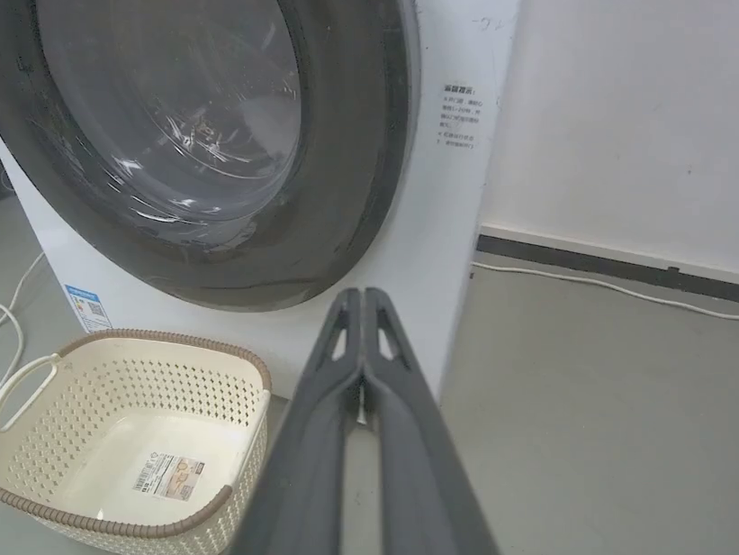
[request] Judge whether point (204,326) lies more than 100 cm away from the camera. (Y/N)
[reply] N
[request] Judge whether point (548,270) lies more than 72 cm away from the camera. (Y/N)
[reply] Y
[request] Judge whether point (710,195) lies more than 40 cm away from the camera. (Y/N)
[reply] Y
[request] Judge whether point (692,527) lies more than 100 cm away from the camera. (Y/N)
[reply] N
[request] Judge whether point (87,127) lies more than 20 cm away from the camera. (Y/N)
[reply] Y
